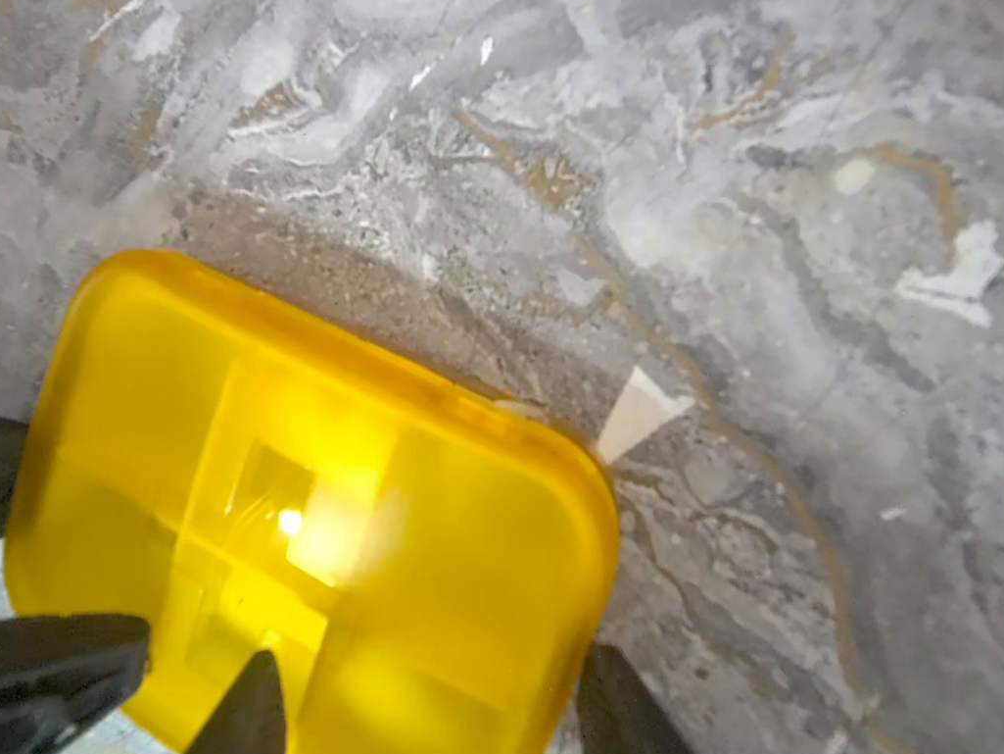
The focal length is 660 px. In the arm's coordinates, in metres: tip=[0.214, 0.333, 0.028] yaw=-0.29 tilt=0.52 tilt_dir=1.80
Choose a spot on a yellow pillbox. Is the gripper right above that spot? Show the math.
Yellow pillbox: at (355, 510)
Where the gripper would land: (449, 683)
Error right in the image ≈ -0.015 m
Error up in the image ≈ 0.023 m
Image right, in the arm's axes = (cos(yaw), sin(yaw)) = (cos(-0.29), sin(-0.29)) = (0.958, -0.286)
Image up, in the arm's axes = (-sin(yaw), cos(yaw)) = (0.286, 0.958)
Move = error right · image right + error up · image up = -0.015 · (0.958, -0.286) + 0.023 · (0.286, 0.958) = (-0.008, 0.026) m
Target = tip + move = (0.214, 0.333) + (-0.008, 0.026) = (0.206, 0.359) m
Distance to move = √((-0.008)² + 0.026²) = 0.027 m
Lined up (within 0.02 m)? 0.027 ≥ 0.02, so no
